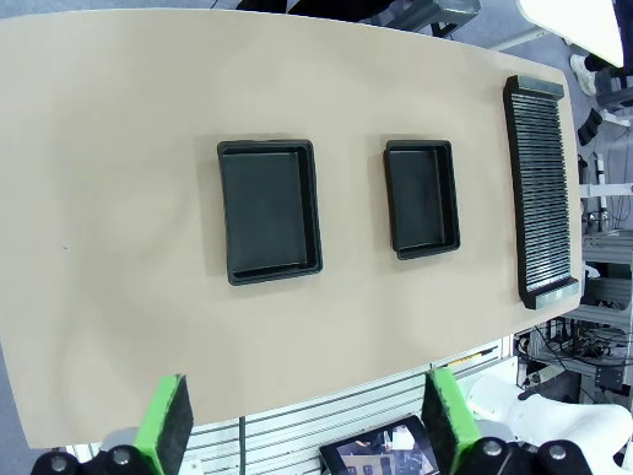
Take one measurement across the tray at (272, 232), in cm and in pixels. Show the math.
Real span ≈ 18.8 cm
Edge pixels: (264, 142), (275, 279)
Span in pixels = √((275 − 264)² + (279 − 142)²) = 137 px
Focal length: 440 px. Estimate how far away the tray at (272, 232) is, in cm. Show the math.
Depth = focal length × real span ÷ span in pixels = 440 × 18.8 ÷ 137 = 60.4 cm
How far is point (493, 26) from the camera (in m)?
2.00
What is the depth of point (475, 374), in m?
1.00
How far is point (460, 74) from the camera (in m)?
0.77
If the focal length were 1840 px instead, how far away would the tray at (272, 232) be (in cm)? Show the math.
Depth = focal length × real span ÷ span in pixels = 1840 × 18.8 ÷ 137 = 252.5 cm
